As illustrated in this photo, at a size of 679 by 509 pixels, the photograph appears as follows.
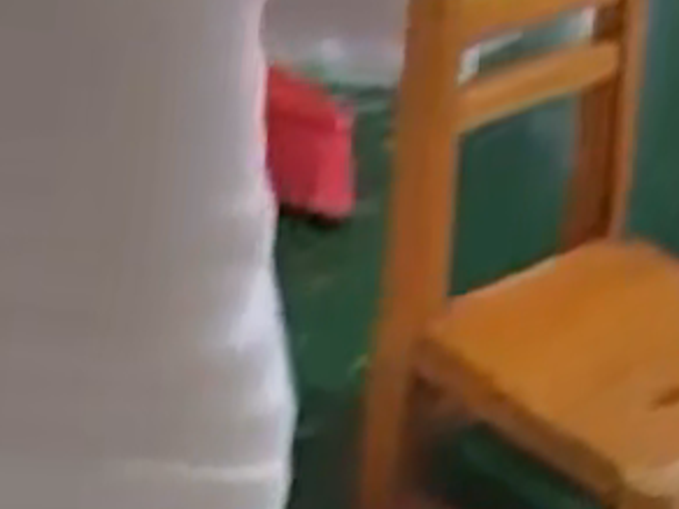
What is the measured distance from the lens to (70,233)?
0.753m

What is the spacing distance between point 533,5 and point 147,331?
0.517 metres

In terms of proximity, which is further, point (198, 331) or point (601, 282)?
point (601, 282)

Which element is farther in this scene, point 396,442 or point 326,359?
point 326,359

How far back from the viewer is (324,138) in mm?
1780

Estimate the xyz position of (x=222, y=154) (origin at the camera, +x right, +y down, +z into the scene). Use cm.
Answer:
(-4.6, -3.9, 68.7)

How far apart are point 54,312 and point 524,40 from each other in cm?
52.4

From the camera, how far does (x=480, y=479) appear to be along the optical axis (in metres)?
1.293

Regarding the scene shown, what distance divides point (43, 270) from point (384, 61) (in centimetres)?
133.3

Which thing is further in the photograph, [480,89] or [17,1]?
[480,89]

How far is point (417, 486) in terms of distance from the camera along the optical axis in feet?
4.277

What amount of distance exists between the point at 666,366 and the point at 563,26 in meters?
0.251

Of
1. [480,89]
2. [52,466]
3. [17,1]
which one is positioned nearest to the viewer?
[17,1]

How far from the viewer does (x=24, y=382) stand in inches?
29.63

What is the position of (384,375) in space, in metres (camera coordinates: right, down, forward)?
(0.032, 0.085, 1.219)

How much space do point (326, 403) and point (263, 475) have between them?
773mm

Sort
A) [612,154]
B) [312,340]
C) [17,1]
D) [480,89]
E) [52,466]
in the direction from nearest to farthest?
[17,1] → [52,466] → [480,89] → [612,154] → [312,340]

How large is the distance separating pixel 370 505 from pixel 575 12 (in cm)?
39.4

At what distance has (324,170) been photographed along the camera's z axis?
1.838m

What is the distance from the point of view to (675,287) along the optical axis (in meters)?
1.167

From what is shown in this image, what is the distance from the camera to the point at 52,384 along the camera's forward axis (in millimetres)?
756

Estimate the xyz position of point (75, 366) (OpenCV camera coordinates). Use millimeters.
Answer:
(-115, 49, 756)

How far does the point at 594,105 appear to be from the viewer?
4.281 feet
